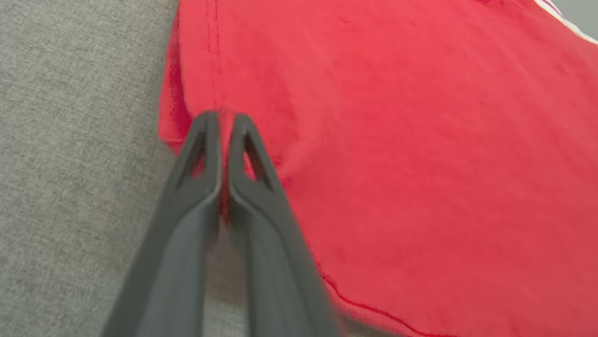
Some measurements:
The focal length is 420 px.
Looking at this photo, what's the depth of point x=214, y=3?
0.188 meters from the camera.
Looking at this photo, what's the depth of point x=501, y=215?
0.213 meters from the camera.
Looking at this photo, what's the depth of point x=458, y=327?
0.176 meters from the camera.
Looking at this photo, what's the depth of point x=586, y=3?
0.792 meters from the camera.
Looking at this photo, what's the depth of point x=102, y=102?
0.144 meters from the camera.
